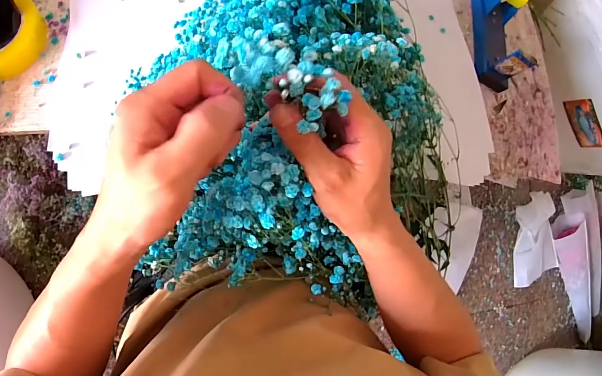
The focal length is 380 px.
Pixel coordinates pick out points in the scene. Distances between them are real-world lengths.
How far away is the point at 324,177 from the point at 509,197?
1464mm

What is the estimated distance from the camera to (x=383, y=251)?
30.2 cm

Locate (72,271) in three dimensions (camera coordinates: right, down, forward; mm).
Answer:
(-146, 52, 208)

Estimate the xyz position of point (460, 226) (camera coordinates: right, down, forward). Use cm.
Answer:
(57.4, 11.5, 125.5)

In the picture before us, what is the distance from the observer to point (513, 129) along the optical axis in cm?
61.9

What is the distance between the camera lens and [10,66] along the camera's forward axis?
385 millimetres

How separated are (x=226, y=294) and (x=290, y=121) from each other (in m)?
0.172

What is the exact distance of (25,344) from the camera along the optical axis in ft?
0.741

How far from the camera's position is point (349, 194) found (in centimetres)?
26.2

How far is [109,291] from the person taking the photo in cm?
22.4

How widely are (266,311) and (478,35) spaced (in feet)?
2.036

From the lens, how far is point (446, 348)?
0.336m

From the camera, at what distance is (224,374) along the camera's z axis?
23.8 cm

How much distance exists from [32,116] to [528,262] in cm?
167.0

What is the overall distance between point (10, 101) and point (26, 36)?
0.316ft

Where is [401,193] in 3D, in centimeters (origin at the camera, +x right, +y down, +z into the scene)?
(13.7, 0.4, 50.6)

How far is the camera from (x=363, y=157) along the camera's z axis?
0.258 metres
